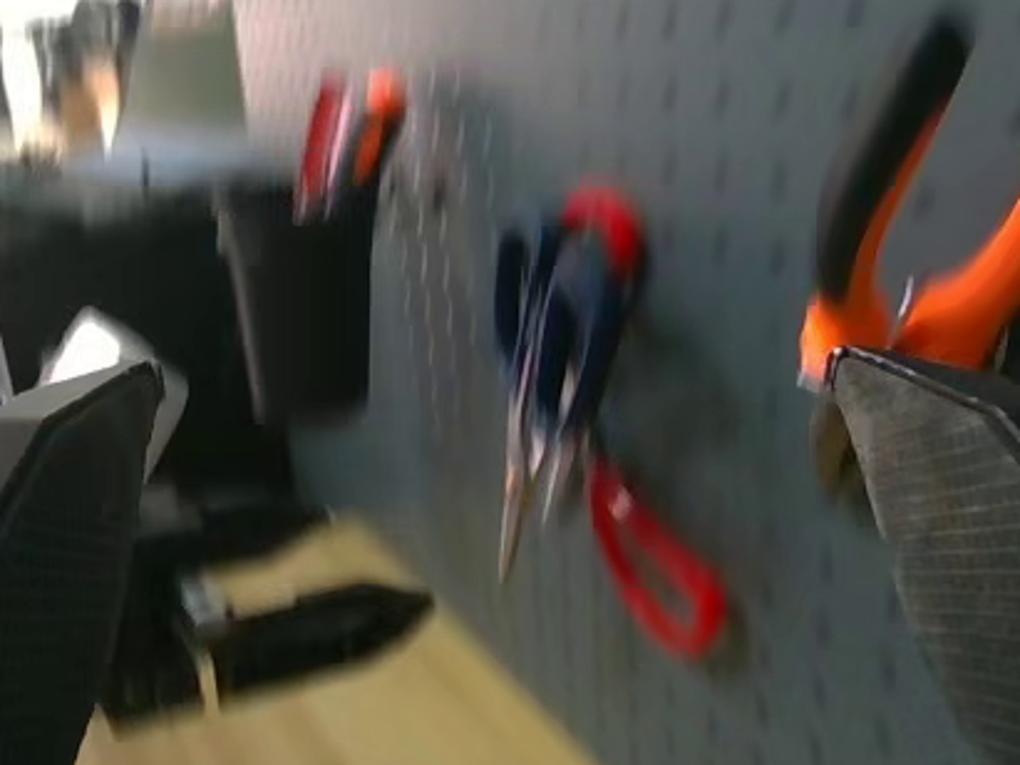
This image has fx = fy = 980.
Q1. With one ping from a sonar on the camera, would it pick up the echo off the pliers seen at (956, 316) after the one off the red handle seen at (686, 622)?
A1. no

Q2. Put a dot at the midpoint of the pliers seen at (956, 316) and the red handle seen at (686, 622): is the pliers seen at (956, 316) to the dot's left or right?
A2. right

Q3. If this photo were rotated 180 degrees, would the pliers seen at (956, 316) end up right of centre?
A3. no

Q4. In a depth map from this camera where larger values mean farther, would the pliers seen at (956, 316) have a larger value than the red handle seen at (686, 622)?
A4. no

